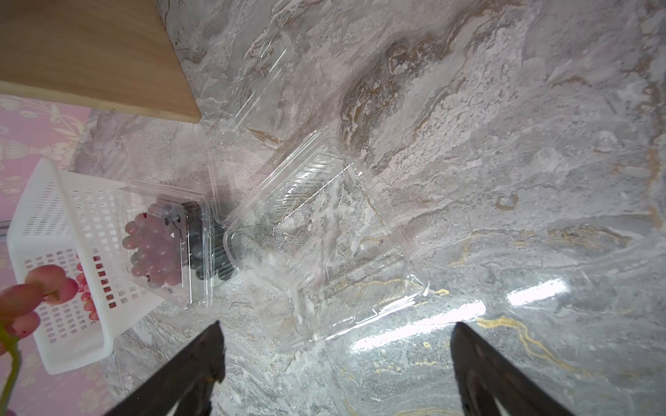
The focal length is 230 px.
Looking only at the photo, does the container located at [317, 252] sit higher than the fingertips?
yes
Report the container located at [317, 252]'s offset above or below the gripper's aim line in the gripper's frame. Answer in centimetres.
7.4cm down
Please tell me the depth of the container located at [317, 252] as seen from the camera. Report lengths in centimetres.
26.1cm
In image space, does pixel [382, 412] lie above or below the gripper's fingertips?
below
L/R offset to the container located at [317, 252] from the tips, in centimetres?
1.8cm left
